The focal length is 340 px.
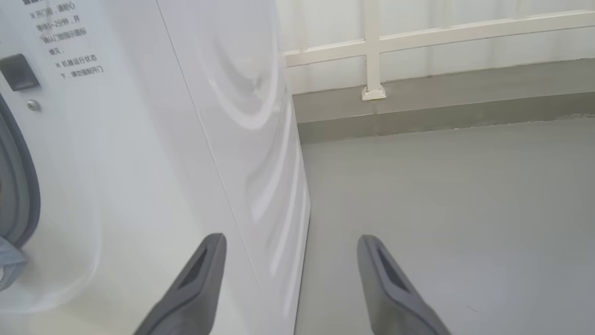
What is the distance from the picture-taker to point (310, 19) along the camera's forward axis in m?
1.085

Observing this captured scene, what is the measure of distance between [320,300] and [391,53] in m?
0.896

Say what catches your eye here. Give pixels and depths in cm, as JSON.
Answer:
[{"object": "grey-blue gasket", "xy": [21, 177], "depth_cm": 27.0}]

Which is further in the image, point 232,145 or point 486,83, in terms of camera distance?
point 486,83

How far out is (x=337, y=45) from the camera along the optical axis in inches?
43.05

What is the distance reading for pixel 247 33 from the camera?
42.0cm

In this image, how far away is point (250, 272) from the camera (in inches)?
13.62

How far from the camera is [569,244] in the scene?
0.582 metres

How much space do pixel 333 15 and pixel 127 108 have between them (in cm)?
98.3

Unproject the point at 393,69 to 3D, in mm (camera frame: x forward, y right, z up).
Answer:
(1196, 324, 325)

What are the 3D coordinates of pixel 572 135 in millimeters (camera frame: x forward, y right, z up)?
(883, 705, 81)

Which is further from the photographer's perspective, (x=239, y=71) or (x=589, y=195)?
(x=589, y=195)

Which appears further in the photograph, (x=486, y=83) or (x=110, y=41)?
(x=486, y=83)

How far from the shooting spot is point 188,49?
259 mm

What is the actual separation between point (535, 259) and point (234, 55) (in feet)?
1.930

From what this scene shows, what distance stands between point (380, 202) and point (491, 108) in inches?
18.46

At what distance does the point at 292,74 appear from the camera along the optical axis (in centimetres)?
121.9

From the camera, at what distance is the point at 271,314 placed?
1.316 feet
